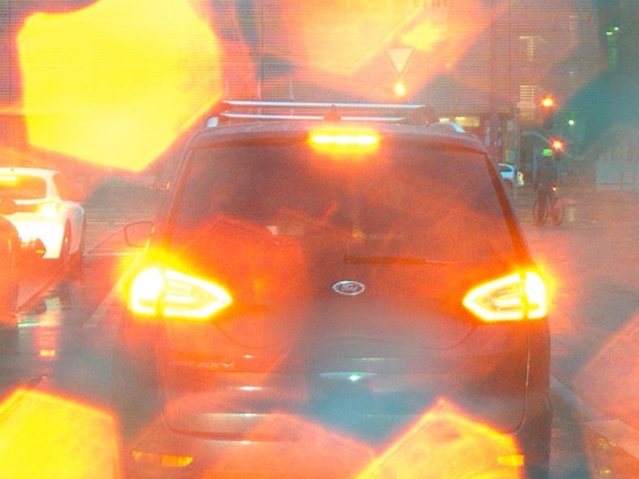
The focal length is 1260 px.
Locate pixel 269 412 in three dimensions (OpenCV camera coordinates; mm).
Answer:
(-181, 599, 4656)

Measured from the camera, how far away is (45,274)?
1776cm

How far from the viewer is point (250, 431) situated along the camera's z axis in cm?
462

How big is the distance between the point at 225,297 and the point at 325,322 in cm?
38

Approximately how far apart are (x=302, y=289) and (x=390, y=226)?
39cm

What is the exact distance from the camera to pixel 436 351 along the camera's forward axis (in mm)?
4730

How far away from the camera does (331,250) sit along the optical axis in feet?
15.5

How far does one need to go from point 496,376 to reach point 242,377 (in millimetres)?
941

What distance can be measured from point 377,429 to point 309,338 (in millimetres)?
408

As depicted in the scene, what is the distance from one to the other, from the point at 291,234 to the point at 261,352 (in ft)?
1.42

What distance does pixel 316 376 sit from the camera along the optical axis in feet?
15.4

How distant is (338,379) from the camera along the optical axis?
4705mm

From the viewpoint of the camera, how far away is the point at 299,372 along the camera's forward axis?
4688 millimetres

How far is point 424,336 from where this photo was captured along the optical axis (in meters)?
4.76

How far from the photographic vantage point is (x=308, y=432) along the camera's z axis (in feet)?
15.4

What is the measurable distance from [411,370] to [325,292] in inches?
16.6

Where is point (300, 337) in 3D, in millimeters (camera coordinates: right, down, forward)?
(-71, 342, 4637)

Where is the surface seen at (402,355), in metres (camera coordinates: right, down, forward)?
(0.31, 0.41, 4.70)
